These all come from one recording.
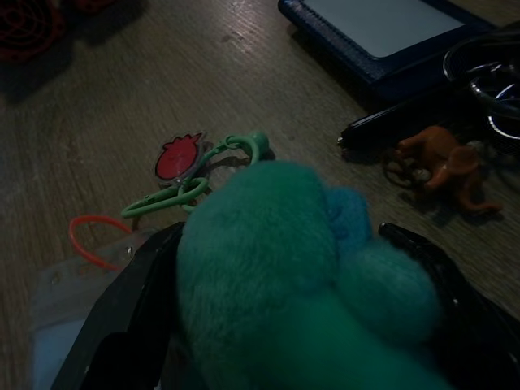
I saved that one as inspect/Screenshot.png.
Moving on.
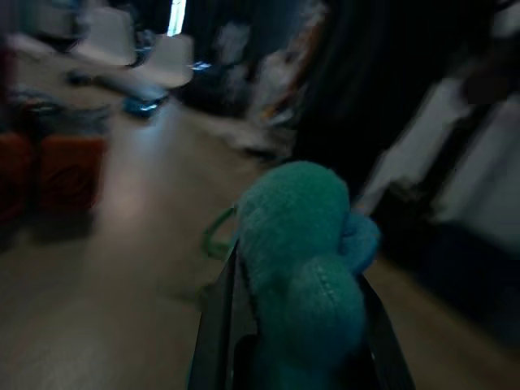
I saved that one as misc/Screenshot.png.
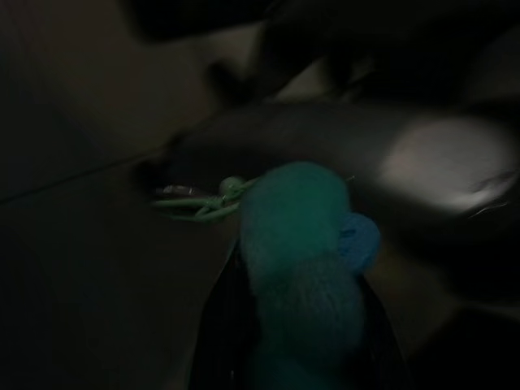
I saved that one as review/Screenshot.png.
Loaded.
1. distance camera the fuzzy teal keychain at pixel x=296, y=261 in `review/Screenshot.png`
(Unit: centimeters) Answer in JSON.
{"estimate_cm": 6.5}
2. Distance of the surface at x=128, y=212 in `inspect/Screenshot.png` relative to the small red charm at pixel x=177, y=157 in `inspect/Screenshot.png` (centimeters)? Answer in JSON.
{"estimate_cm": 3.6}
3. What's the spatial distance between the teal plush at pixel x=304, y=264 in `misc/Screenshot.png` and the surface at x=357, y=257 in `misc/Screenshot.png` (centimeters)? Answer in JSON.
{"estimate_cm": 1.7}
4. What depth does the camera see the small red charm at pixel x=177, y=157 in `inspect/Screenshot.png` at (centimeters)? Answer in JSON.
{"estimate_cm": 16.6}
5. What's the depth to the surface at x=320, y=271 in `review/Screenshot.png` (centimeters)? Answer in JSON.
{"estimate_cm": 6.3}
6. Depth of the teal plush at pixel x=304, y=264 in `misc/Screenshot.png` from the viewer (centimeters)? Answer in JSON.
{"estimate_cm": 7.2}
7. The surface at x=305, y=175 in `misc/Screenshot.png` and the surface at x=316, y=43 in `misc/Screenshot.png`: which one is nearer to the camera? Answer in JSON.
{"estimate": "surface at x=305, y=175 in `misc/Screenshot.png`"}
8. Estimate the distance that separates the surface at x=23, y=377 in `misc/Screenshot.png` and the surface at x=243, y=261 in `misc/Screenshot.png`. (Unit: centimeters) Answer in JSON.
{"estimate_cm": 18.7}
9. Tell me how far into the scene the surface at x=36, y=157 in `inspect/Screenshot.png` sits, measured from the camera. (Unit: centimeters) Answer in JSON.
{"estimate_cm": 20.0}
